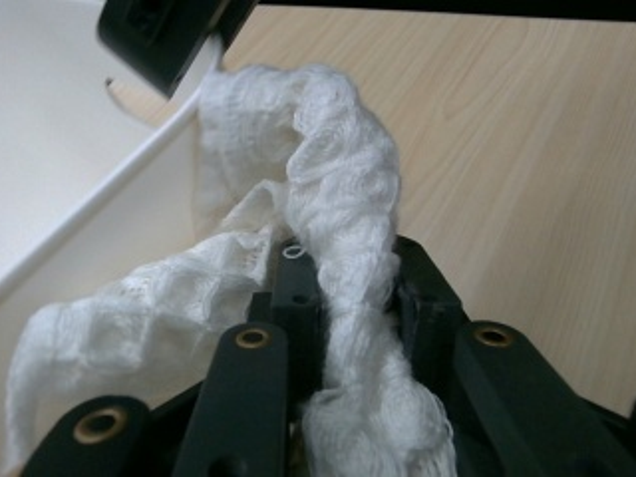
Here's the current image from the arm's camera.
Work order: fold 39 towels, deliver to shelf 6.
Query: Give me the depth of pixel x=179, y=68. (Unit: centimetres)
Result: 11.3 centimeters
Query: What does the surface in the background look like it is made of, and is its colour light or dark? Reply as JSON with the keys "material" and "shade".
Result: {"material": "wood", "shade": "light"}
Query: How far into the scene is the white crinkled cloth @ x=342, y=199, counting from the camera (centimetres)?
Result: 9.0 centimeters
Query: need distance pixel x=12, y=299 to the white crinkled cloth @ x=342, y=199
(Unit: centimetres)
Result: 7.2 centimeters
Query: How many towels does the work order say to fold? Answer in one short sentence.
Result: The work order says to fold 39 towels.
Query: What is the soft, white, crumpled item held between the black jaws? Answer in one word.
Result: Cloth
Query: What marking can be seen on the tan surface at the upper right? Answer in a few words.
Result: Fine wood grain lines
